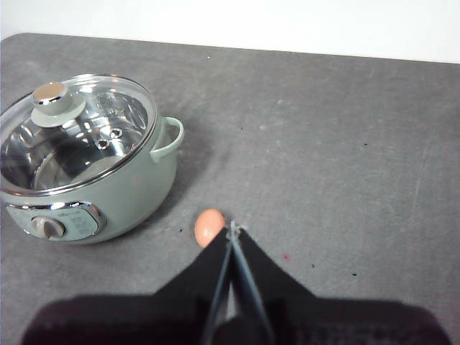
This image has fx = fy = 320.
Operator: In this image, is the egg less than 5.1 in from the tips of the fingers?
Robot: No
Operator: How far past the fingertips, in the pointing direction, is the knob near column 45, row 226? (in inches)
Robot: Close to 8.9 in.
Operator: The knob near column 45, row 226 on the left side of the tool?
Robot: Yes
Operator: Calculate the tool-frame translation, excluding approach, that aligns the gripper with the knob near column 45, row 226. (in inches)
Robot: Move 8.9 in to the left and 5.1 in down.
